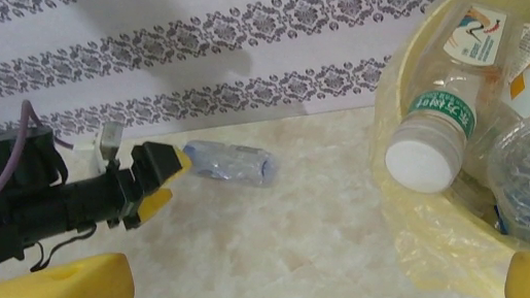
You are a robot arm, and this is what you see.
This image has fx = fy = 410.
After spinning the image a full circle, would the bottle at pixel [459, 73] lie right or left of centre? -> right
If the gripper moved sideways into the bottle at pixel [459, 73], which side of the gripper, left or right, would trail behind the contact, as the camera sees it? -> left
